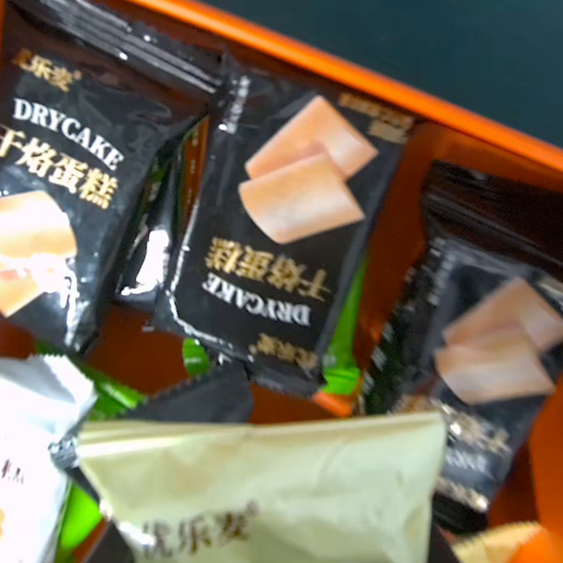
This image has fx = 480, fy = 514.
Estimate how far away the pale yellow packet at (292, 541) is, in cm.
6.6
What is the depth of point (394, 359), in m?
0.128
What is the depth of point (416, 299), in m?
0.123
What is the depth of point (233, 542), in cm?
6.3
